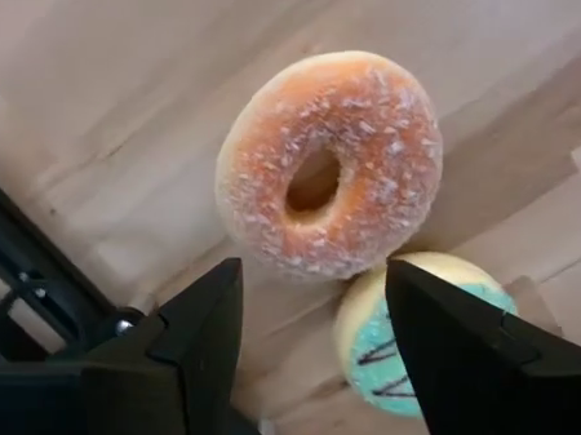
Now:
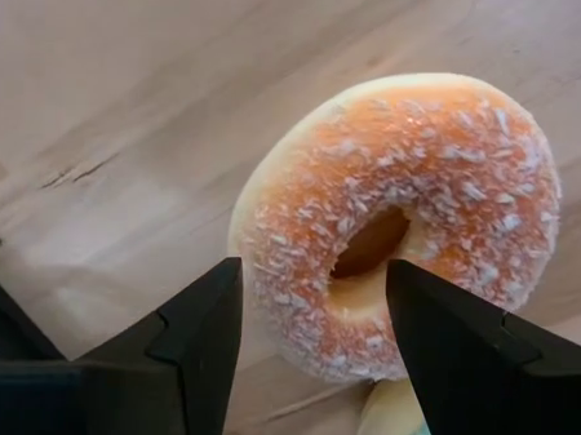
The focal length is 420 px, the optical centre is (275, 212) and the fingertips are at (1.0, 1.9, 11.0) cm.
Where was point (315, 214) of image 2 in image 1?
[265, 156]
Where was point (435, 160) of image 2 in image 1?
[337, 109]
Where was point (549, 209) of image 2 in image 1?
[428, 137]
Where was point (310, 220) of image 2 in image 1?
[262, 159]
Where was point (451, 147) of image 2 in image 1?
[347, 99]
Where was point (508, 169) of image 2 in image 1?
[389, 110]
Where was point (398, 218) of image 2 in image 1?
[335, 161]
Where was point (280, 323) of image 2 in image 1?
[252, 237]
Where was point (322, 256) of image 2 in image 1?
[274, 185]
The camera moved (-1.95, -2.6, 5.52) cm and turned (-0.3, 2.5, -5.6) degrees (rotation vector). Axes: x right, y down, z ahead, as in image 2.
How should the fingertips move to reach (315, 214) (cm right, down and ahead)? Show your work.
In image 1: (265, 156)
Lens distortion: small
With the camera's turn undone = (265, 156) rotated by (0.3, -2.5, 5.6) degrees = (252, 152)
Parallax in x = 252 - 315 = -63 px
Pixels from centre = 252 - 275 = -23 px
Depth = (focal length · move right - pixels from centre · move ahead) / parallax = (420 · (-1.95) - (-23) · 5.52) / (-63) = (-819 - (-126.96)) / (-63) = -692.04 / (-63) = 11.0 cm
Right of the camera = (x - centre x) · depth / focal length = (315 - 275) · 11.0 / 420 = 1.0 cm
Down from the camera = (y - centre y) · depth / focal length = (214 - 212) · 11.0 / 420 = 0.1 cm
Offset = (right, down, depth) - fingertips = (1.0, 0.1, 11.0) - (1.0, 1.9, 11.0) = (0.0, -1.8, 0.0) cm
Between the fingers? maybe
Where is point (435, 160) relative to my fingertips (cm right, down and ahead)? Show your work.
In image 1: (337, 109)
Lens distortion: small
With the camera's turn undone = (337, 109) rotated by (0.3, -2.5, 5.6) degrees = (328, 113)
Parallax in x = 328 - 435 = -107 px
Pixels from centre = 328 - 275 = 53 px
Depth = (focal length · move right - pixels from centre · move ahead) / parallax = (420 · (-1.95) - 53 · 5.52) / (-107) = (-819 - 292.56) / (-107) = -1111.56 / (-107) = 10.4 cm
Right of the camera = (x - centre x) · depth / focal length = (435 - 275) · 10.4 / 420 = 4.0 cm
Down from the camera = (y - centre y) · depth / focal length = (160 - 212) · 10.4 / 420 = -1.3 cm
Offset = (right, down, depth) - fingertips = (4.0, -1.3, 10.4) - (1.0, 1.9, 11.0) = (3.0, -3.2, -0.6) cm
Between the fingers? no
